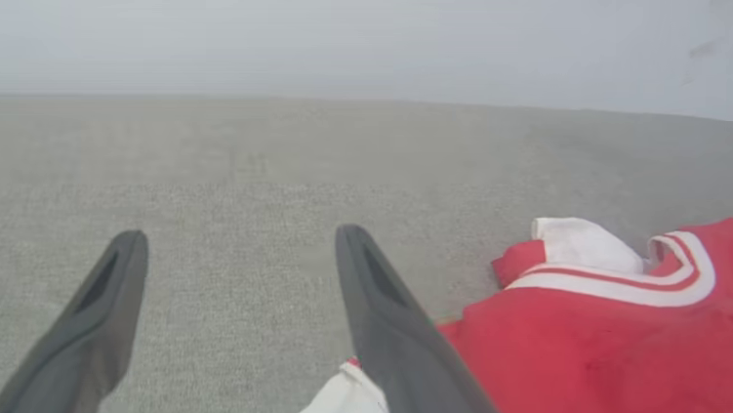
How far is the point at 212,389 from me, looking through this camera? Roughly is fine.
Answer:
21 centimetres
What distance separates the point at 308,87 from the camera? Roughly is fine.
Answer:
63 centimetres
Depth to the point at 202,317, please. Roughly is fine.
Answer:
23 centimetres
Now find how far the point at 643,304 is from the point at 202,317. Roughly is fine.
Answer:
20 centimetres
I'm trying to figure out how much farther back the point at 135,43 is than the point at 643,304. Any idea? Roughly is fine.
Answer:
30 centimetres
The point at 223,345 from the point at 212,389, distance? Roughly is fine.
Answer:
2 centimetres
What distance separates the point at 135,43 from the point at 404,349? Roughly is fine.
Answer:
57 centimetres
